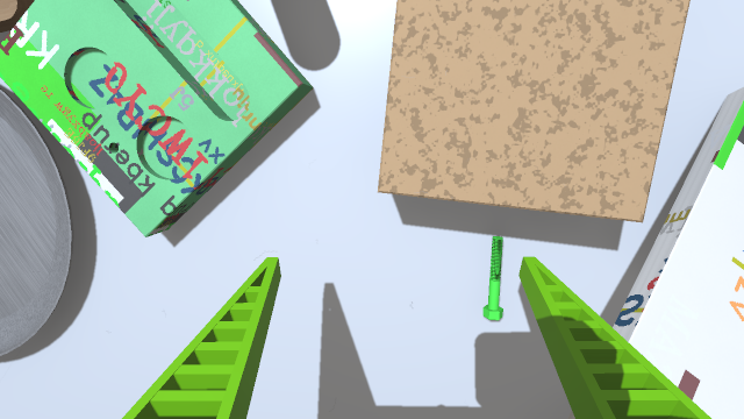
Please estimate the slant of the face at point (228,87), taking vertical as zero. approx. 90°
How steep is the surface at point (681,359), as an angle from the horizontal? approx. 28°
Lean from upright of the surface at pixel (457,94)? approx. 90°
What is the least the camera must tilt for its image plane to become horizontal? approx. 12°
